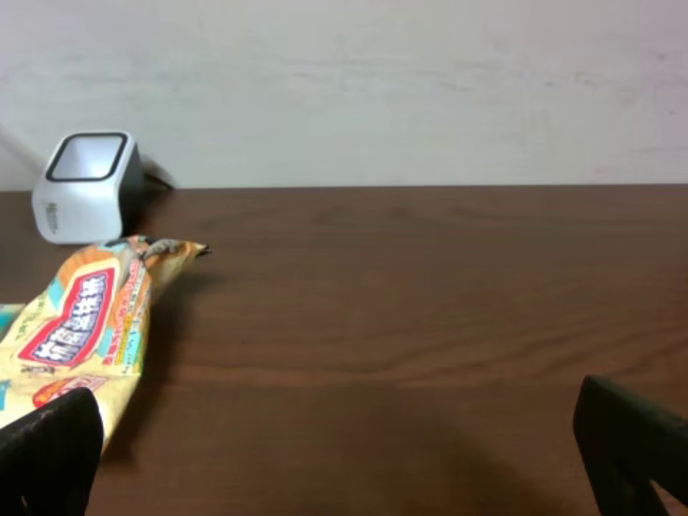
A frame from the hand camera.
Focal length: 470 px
Who's closer to the camera, the point at (456, 245) or the point at (89, 364)?
=> the point at (89, 364)
Distance between the point at (354, 32) and the point at (536, 76) please
=> 8.7 in
How far away from the viewer does the point at (536, 76) sit?
=> 21.6 in
Please report the distance between the lens and the point at (166, 65).
=> 20.6 in
camera to the point at (516, 227) distance pls
=> 20.5 in
depth of the point at (113, 35)
=> 19.9 in
Give the depth of the point at (354, 32) relative to the camera.
=> 20.3 in
